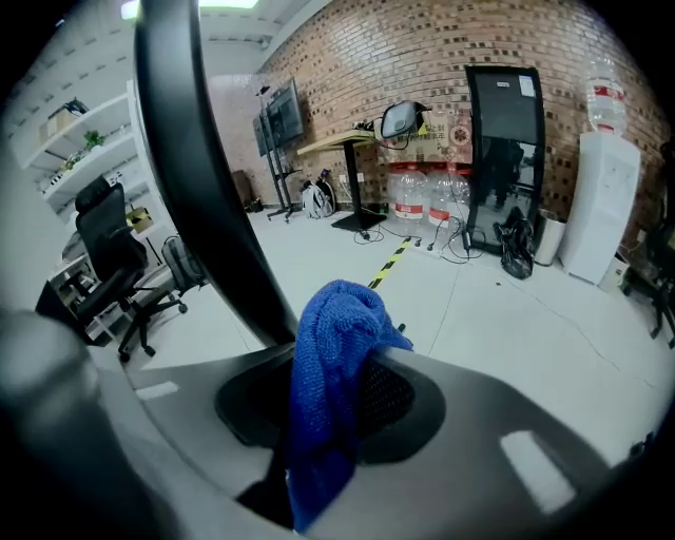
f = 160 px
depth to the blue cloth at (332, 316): 3.4 in.
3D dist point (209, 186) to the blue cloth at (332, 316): 3.7 in.
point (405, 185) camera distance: 32.8 in.
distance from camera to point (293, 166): 73.1 in.
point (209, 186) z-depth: 2.5 in.
